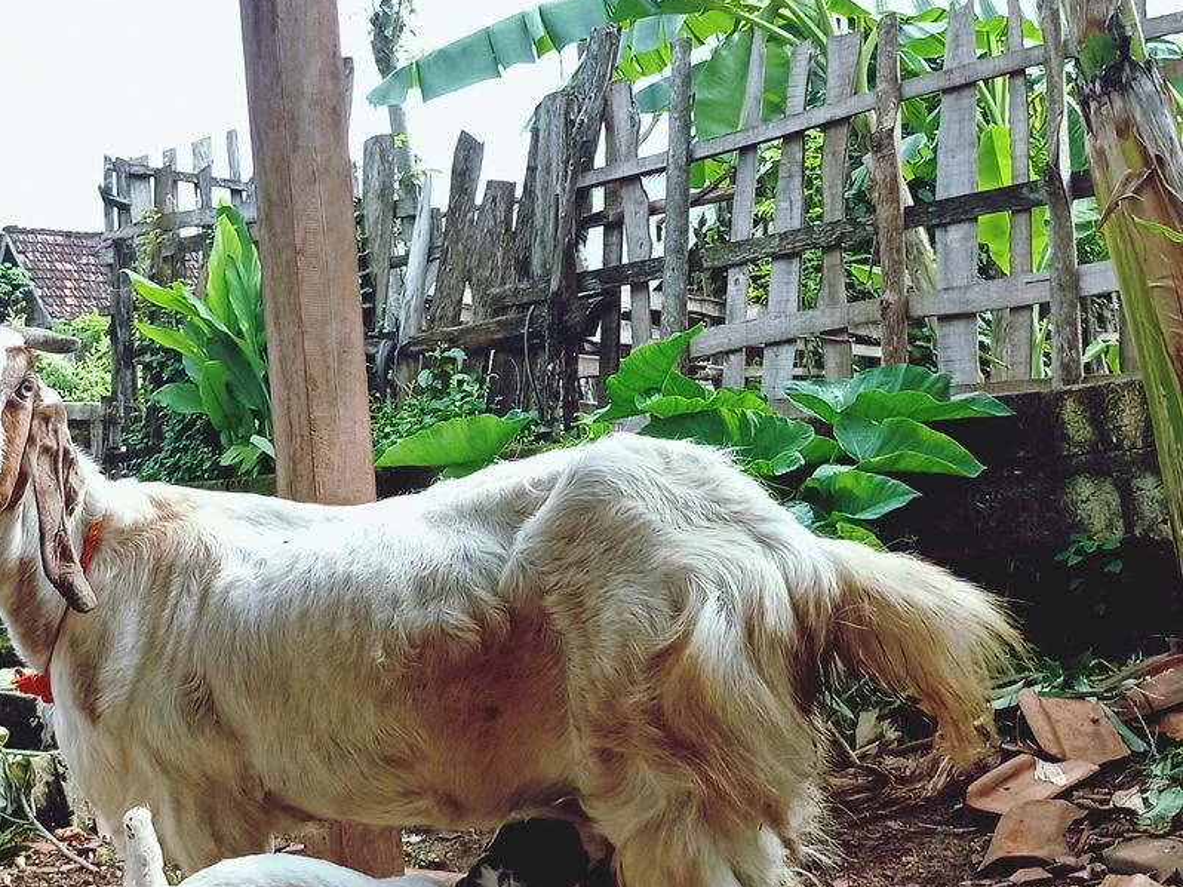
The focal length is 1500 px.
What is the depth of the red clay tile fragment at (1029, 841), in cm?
474.2
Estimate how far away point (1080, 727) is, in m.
5.121
